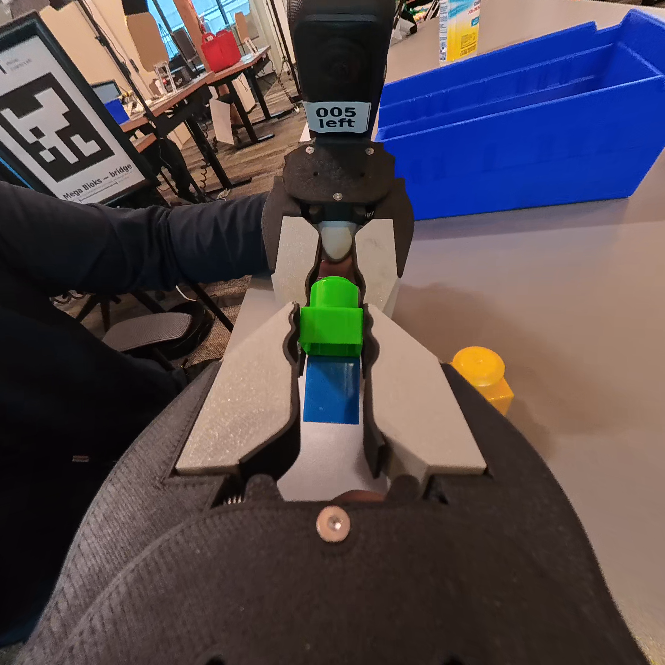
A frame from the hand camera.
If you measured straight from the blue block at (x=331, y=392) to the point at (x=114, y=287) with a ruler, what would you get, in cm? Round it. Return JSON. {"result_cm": 38}
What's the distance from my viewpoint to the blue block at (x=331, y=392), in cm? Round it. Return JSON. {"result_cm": 14}
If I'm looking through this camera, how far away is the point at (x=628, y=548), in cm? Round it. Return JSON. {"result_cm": 14}
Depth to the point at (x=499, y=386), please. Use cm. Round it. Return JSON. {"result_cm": 16}
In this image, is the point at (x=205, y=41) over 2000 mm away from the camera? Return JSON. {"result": true}
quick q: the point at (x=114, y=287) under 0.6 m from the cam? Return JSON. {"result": true}
